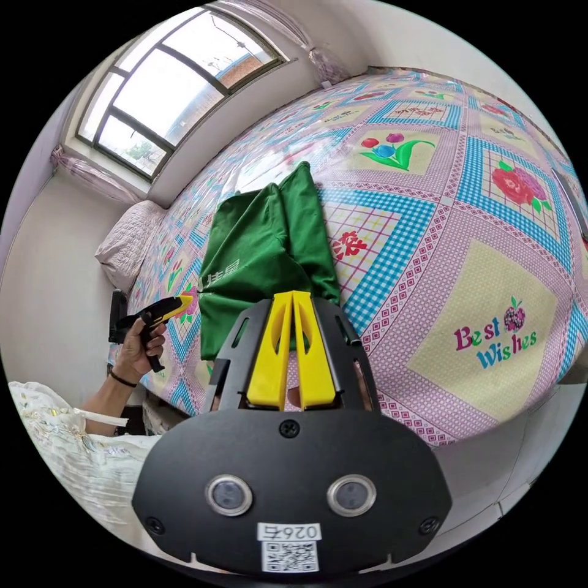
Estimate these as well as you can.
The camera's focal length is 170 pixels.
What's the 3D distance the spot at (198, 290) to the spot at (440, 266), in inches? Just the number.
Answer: 20.1
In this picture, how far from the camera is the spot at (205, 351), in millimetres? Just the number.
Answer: 344
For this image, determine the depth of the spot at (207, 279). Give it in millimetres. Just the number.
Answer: 399
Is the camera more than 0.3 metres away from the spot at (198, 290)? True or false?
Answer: True
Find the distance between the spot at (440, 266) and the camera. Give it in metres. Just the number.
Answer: 0.177
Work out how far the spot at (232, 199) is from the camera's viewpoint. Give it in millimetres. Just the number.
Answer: 438
